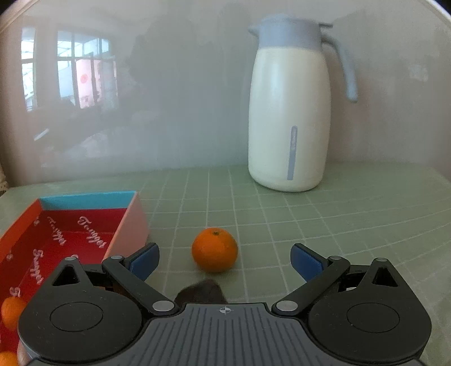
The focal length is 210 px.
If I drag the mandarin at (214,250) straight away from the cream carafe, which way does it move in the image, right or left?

left

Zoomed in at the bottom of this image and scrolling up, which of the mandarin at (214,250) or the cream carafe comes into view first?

the mandarin

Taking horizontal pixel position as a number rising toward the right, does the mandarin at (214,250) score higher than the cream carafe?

no

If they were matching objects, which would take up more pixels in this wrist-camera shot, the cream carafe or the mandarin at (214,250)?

the mandarin

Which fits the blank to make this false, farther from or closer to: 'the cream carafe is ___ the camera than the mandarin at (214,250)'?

closer to

